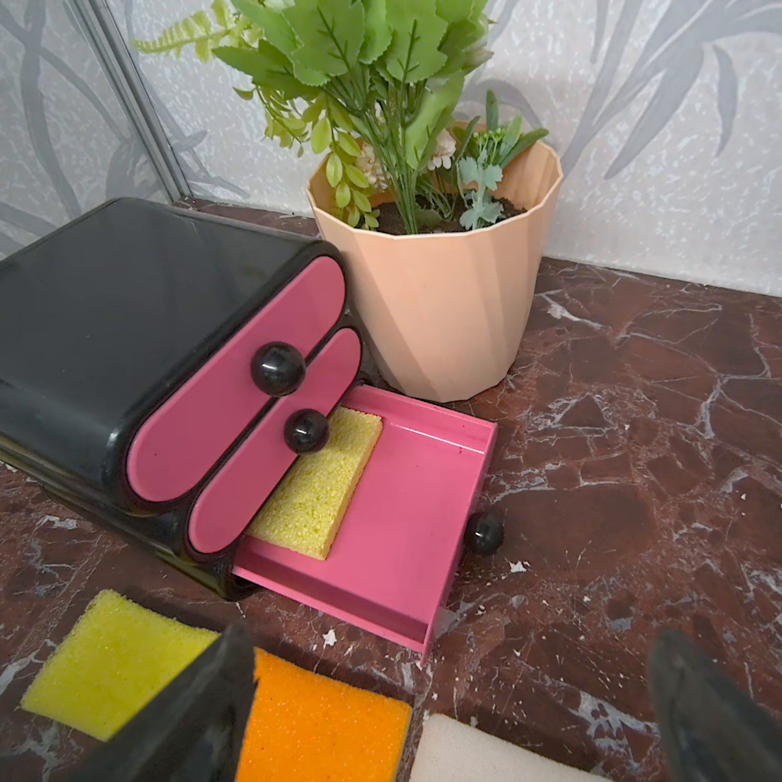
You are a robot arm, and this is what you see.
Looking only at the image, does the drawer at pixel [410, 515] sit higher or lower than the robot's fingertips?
In the image, the drawer at pixel [410, 515] appears higher than the robot's fingertips.
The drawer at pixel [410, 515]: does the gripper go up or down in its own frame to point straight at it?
It's down.
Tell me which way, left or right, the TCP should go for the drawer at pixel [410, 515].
It's left for the drawer at pixel [410, 515].
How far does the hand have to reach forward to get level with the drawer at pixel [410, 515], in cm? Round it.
21 cm along the approach axis.
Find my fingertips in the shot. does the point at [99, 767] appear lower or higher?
The point at [99, 767] is lower in the shot.
